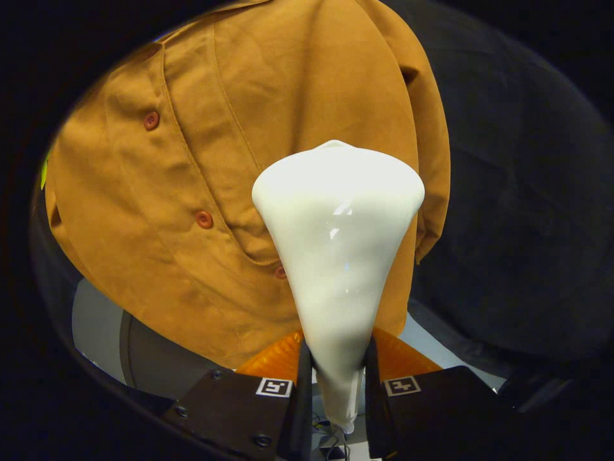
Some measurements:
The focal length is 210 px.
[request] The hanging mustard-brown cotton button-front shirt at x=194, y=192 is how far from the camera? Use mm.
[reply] 132 mm
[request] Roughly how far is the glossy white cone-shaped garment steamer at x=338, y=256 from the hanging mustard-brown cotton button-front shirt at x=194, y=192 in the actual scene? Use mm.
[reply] 112 mm
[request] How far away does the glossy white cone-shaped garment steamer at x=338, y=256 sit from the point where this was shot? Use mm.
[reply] 101 mm
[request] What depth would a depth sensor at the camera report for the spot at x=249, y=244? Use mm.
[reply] 159 mm
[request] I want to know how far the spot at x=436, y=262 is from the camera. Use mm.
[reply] 662 mm
